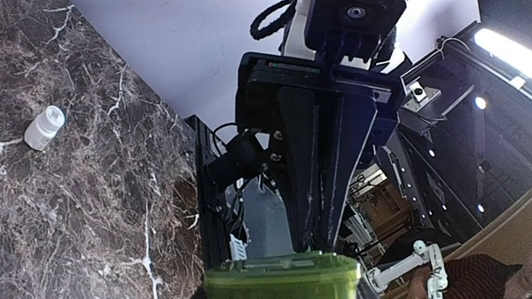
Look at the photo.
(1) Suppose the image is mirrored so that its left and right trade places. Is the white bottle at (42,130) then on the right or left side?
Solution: right
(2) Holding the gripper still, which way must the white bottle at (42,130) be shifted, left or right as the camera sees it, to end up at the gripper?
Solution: right
